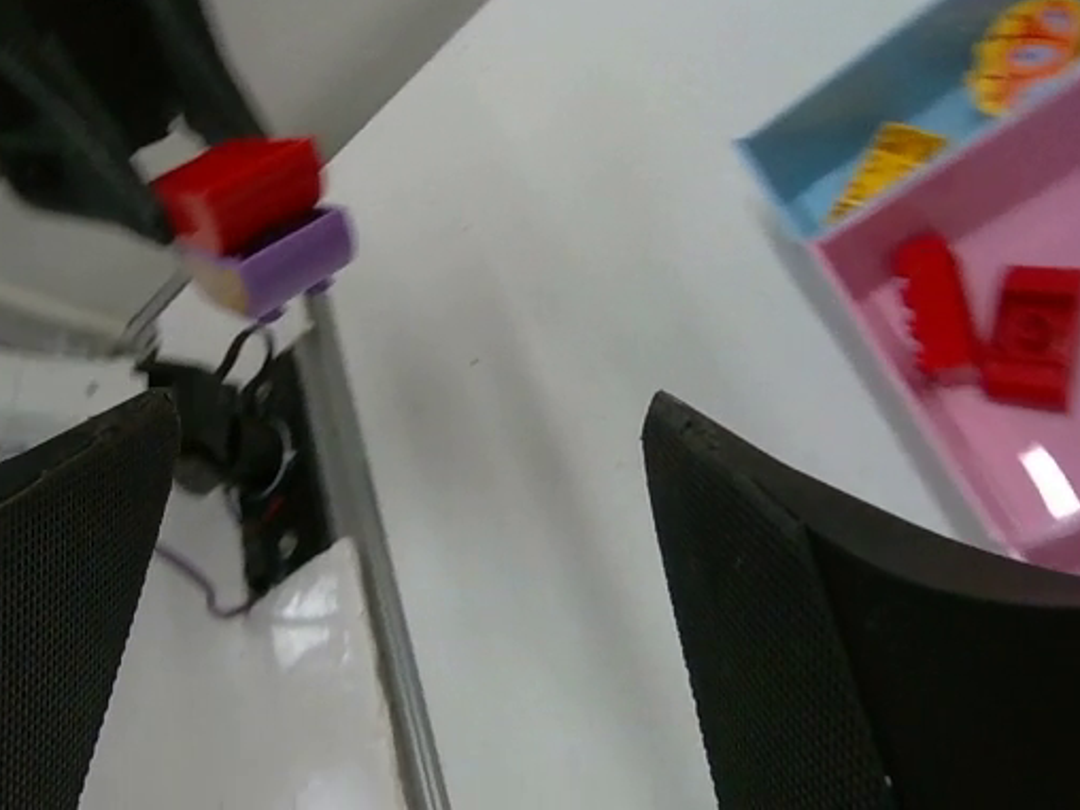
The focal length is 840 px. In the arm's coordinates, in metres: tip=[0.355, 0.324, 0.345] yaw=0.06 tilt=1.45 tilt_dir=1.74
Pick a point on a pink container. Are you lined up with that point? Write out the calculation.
Pink container: at (1032, 194)
Going straight down, the gripper lands at: (914, 634)
Error right in the image ≈ 0.102 m
Error up in the image ≈ 0.184 m
Image right, in the arm's axes = (cos(yaw), sin(yaw)) = (cos(0.06), sin(0.06)) = (0.998, 0.060)
Image up, in the arm's axes = (-sin(yaw), cos(yaw)) = (-0.060, 0.998)
Move = error right × image right + error up × image up = 0.102 × (0.998, 0.060) + 0.184 × (-0.060, 0.998) = (0.091, 0.190) m
New position = tip + move = (0.355, 0.324) + (0.091, 0.190) = (0.446, 0.514) m
Length of the move = √(0.091² + 0.190²) = 0.211 m
Lined up (within 0.02 m)? 0.211 ≥ 0.02, so no
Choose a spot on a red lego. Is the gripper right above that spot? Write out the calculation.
Red lego: at (1042, 309)
Going straight down, the gripper lands at: (914, 634)
Error right in the image ≈ 0.089 m
Error up in the image ≈ 0.122 m
Image right, in the arm's axes = (cos(yaw), sin(yaw)) = (cos(0.06), sin(0.06)) = (0.998, 0.060)
Image up, in the arm's axes = (-sin(yaw), cos(yaw)) = (-0.060, 0.998)
Move = error right × image right + error up × image up = 0.089 × (0.998, 0.060) + 0.122 × (-0.060, 0.998) = (0.082, 0.127) m
New position = tip + move = (0.355, 0.324) + (0.082, 0.127) = (0.437, 0.451) m
Length of the move = √(0.082² + 0.127²) = 0.151 m
Lined up (within 0.02 m)? 0.151 ≥ 0.02, so no
